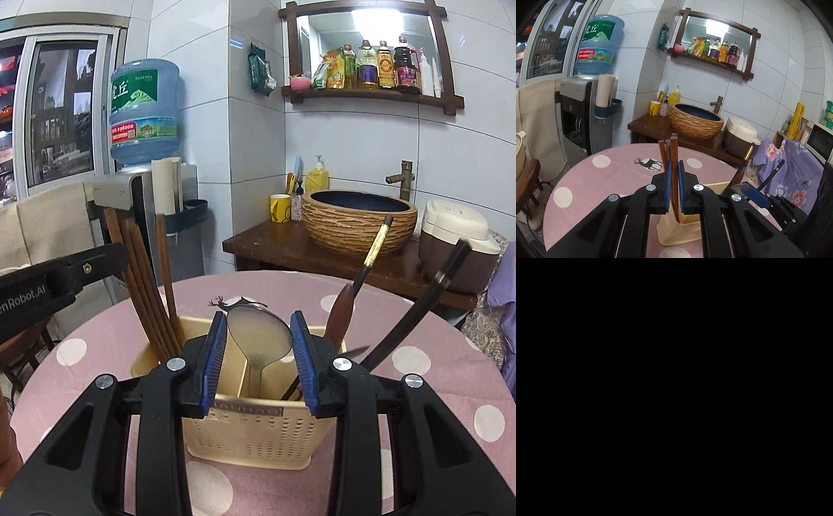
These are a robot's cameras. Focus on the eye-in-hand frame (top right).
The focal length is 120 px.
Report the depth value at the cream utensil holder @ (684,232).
0.142 meters
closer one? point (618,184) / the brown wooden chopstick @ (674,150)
the brown wooden chopstick @ (674,150)
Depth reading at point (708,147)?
0.686 meters
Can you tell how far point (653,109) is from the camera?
0.941 meters
